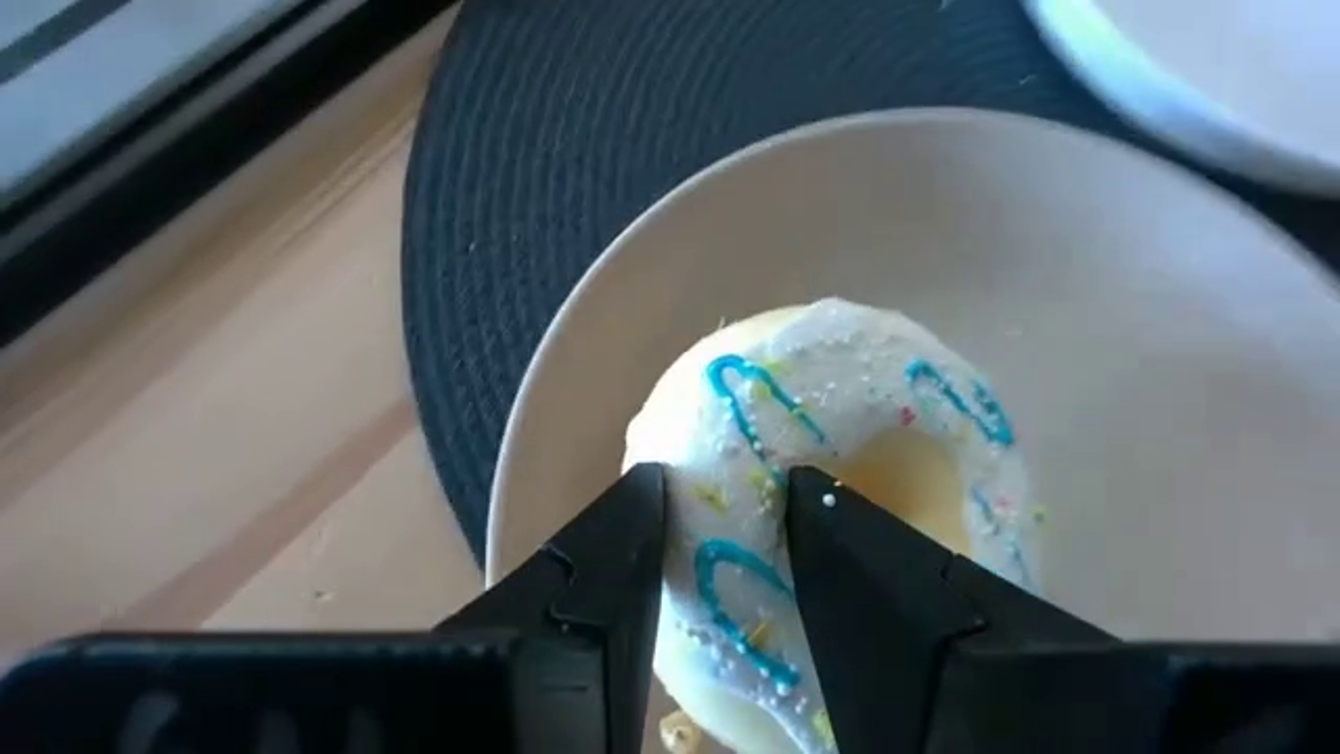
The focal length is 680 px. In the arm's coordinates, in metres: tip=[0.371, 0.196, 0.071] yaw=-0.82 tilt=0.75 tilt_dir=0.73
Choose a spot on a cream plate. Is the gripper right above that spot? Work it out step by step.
Cream plate: pixel (1173, 438)
Where the gripper would land: (737, 501)
Error right in the image ≈ 0.112 m
Error up in the image ≈ 0.025 m
Image right, in the arm's axes = (cos(yaw), sin(yaw)) = (cos(-0.82), sin(-0.82)) = (0.682, -0.731)
Image up, in the arm's axes = (-sin(yaw), cos(yaw)) = (0.731, 0.682)
Move = error right × image right + error up × image up = 0.112 × (0.682, -0.731) + 0.025 × (0.731, 0.682) = (0.095, -0.065) m
Target = tip + move = (0.371, 0.196) + (0.095, -0.065) = (0.466, 0.131) m
Distance to move = √(0.095² + (-0.065)²) = 0.115 m
Lined up (within 0.02 m)? 0.115 ≥ 0.02, so no
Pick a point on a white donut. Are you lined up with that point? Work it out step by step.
White donut: pixel (859, 419)
Where the gripper would land: (737, 501)
Error right in the image ≈ 0.019 m
Error up in the image ≈ 0.011 m
Image right, in the arm's axes = (cos(yaw), sin(yaw)) = (cos(-0.82), sin(-0.82)) = (0.682, -0.731)
Image up, in the arm's axes = (-sin(yaw), cos(yaw)) = (0.731, 0.682)
Move = error right × image right + error up × image up = 0.019 × (0.682, -0.731) + 0.011 × (0.731, 0.682) = (0.021, -0.006) m
Target = tip + move = (0.371, 0.196) + (0.021, -0.006) = (0.392, 0.190) m
Distance to move = √(0.021² + (-0.006)²) = 0.022 m
Lined up (within 0.02 m)? 0.022 ≥ 0.02, so no
